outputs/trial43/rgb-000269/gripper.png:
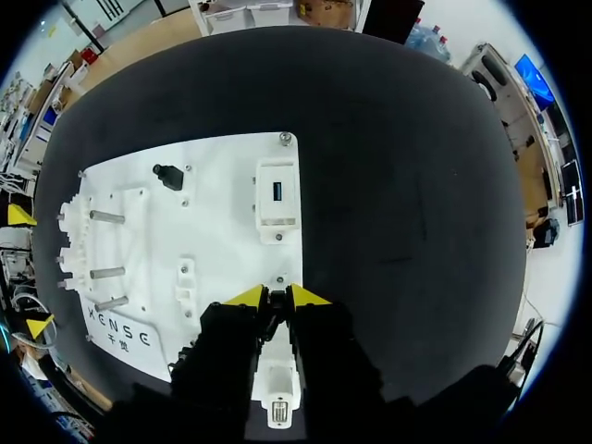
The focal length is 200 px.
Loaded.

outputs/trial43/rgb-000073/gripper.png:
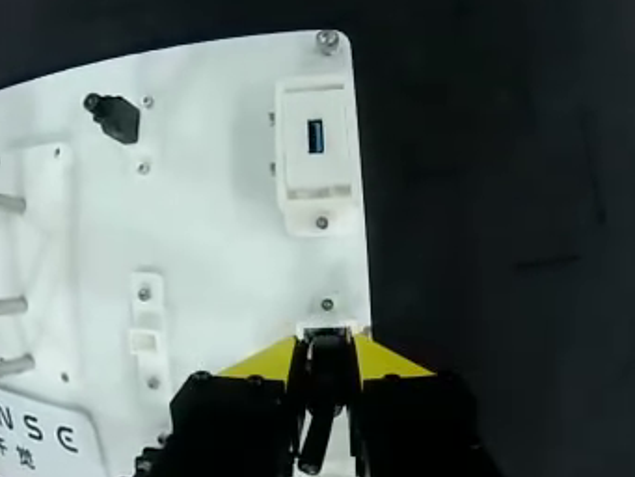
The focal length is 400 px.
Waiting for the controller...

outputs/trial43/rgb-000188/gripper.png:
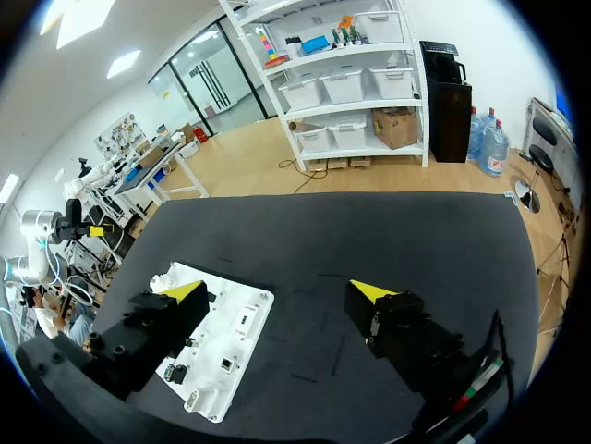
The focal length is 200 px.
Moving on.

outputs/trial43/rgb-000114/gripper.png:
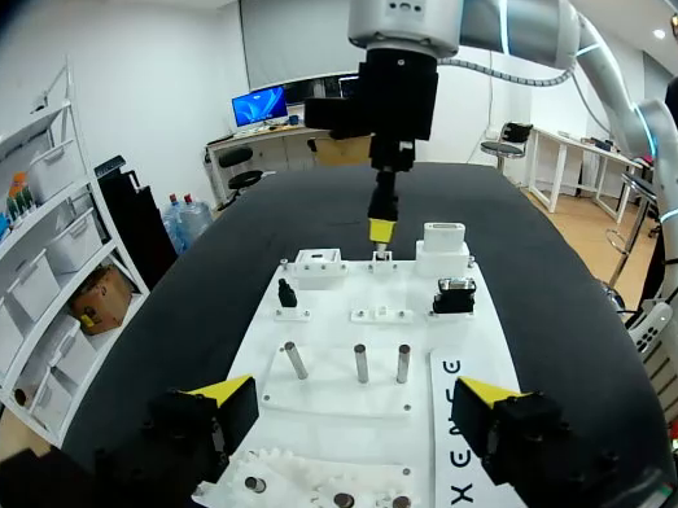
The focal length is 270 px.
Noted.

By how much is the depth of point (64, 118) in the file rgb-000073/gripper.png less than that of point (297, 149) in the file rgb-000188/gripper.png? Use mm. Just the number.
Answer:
1427
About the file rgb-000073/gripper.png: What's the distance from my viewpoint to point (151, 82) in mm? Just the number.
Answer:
161
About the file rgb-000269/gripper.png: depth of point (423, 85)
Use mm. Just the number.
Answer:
168
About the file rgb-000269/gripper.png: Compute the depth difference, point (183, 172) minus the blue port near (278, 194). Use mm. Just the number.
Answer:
25
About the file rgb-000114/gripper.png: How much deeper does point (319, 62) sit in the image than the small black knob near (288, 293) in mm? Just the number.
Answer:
2287
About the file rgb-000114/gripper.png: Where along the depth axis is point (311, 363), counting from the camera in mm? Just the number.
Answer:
219
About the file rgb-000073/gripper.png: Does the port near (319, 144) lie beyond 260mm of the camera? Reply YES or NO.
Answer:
NO
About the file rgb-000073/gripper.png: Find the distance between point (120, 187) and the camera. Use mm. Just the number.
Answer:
159
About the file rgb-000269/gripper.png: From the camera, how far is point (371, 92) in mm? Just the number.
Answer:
164
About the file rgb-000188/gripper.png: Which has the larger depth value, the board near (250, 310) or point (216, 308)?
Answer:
point (216, 308)
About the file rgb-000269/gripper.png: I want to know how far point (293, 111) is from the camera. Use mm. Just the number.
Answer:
162
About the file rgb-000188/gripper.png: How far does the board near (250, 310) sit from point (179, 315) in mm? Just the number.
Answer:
206
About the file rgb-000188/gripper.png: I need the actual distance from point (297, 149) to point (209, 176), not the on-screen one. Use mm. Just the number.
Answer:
1344
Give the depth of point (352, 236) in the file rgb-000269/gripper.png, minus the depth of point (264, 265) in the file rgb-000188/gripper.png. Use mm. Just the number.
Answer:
-192
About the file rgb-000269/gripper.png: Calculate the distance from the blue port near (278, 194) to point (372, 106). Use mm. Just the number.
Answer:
139
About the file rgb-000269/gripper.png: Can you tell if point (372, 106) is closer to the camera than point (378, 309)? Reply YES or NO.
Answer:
NO
